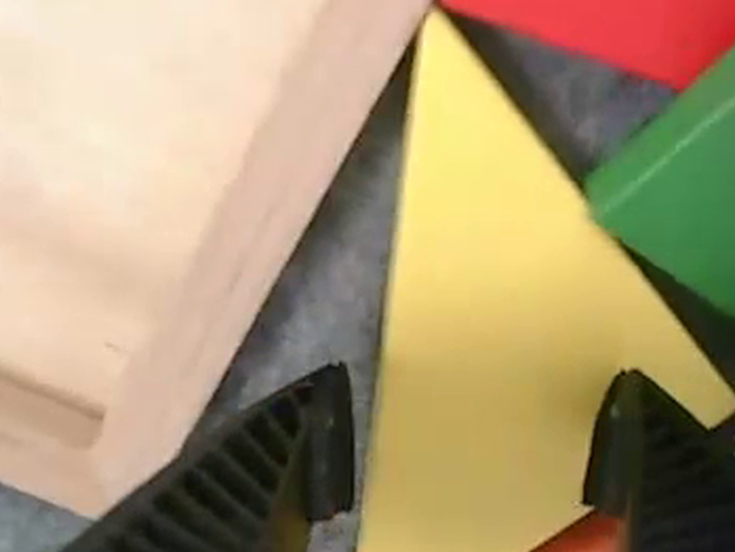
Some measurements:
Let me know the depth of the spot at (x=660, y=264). Somewhere near 0.118 m.
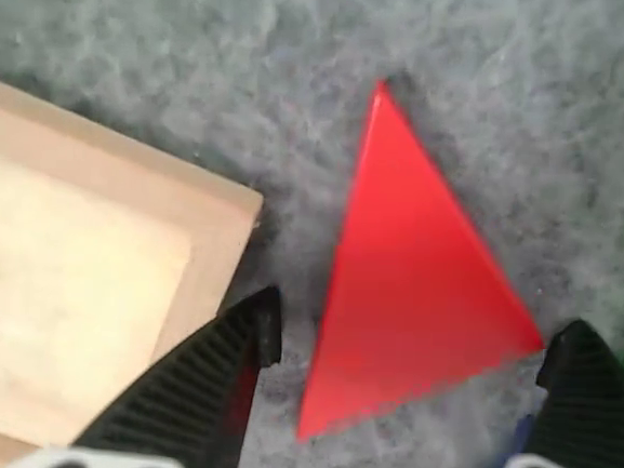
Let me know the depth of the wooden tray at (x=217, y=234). Somewhere near 0.100 m.
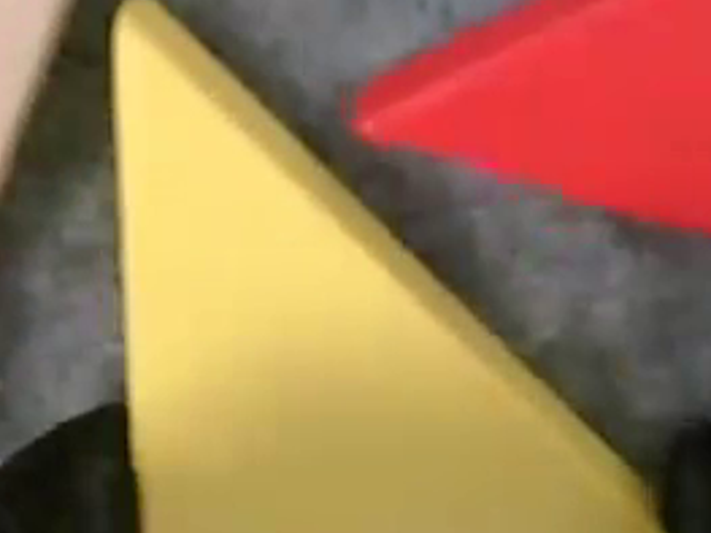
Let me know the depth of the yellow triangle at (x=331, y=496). Somewhere near 0.110 m.
